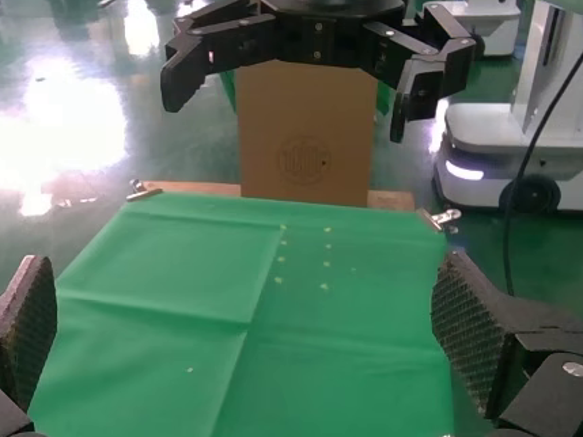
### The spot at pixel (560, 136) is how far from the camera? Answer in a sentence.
The distance from the camera to the spot at pixel (560, 136) is 81.1 inches.

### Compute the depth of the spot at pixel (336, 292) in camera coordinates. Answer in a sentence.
In this image, the depth of the spot at pixel (336, 292) is roughly 35.4 inches.

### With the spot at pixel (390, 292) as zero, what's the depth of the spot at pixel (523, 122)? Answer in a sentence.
The depth gap between the spot at pixel (390, 292) and the farther spot at pixel (523, 122) is 51.0 inches.

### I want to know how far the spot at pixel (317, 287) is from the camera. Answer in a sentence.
The depth at the spot at pixel (317, 287) is 35.7 inches.

